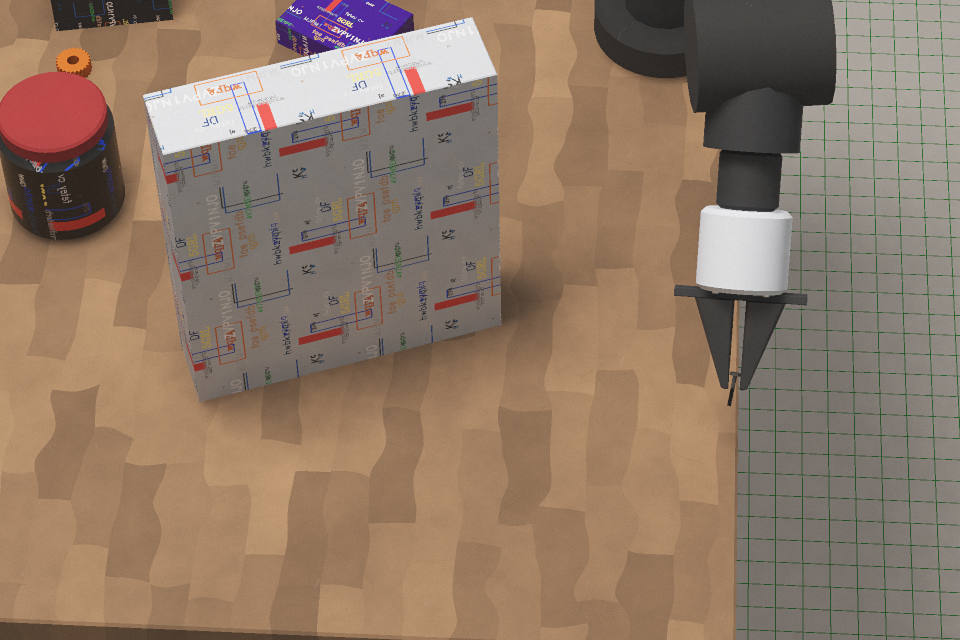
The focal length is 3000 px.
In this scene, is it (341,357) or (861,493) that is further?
(861,493)

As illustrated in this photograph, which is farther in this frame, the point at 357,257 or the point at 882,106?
the point at 882,106

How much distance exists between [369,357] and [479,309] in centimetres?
8.8

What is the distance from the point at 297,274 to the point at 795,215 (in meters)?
1.371

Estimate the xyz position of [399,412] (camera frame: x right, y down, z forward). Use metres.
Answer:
(-0.058, 0.067, 2.156)

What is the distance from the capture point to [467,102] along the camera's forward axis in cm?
200.4

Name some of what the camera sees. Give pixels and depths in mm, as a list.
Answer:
- gear (74, 62): 2371 mm

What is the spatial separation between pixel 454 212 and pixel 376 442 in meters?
0.179

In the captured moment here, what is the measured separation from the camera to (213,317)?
2.095 metres

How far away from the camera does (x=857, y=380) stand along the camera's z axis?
3.222 meters

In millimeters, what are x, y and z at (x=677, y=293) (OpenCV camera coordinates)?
(134, -18, 2039)

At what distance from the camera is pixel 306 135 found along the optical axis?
1.981 m

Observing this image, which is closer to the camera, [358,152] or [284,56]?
[358,152]

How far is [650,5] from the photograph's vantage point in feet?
7.622

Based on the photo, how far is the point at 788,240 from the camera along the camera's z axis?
202.7cm

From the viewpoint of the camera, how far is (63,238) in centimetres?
225.3

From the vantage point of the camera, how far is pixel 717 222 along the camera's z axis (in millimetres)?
2016

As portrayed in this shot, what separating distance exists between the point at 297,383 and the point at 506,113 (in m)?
0.303
